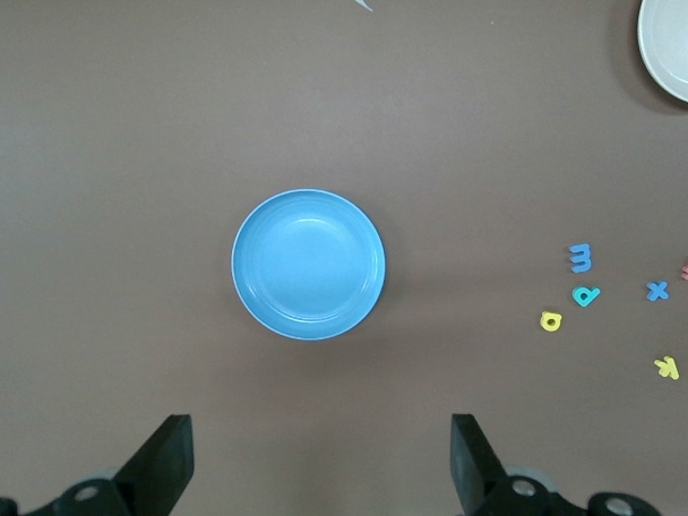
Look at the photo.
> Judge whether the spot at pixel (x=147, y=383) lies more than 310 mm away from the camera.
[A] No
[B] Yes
B
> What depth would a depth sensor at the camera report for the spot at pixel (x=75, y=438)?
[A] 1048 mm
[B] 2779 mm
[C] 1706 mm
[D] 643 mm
D
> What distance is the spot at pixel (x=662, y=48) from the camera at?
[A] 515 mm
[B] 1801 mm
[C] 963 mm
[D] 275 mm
A
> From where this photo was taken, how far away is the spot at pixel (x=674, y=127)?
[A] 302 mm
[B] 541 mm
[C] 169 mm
B
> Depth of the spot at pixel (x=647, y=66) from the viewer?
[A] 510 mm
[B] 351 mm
A
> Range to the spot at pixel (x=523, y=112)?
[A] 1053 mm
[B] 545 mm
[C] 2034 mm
B
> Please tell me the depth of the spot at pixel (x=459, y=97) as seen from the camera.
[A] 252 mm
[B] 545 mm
B
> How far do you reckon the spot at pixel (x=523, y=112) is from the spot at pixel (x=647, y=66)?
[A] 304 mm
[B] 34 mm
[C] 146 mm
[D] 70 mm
C
